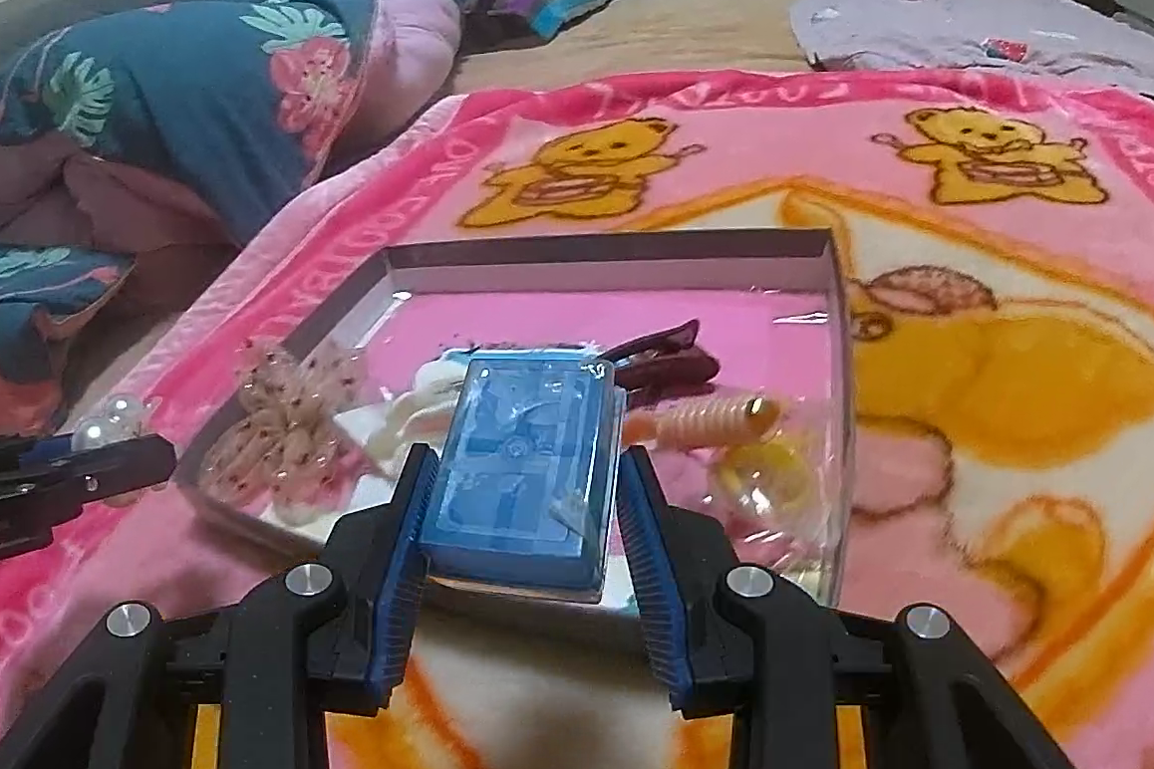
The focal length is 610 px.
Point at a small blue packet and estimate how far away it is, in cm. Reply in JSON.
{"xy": [522, 456], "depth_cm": 10.7}
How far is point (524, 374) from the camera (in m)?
0.12
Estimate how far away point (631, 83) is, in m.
0.66
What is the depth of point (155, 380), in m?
0.44
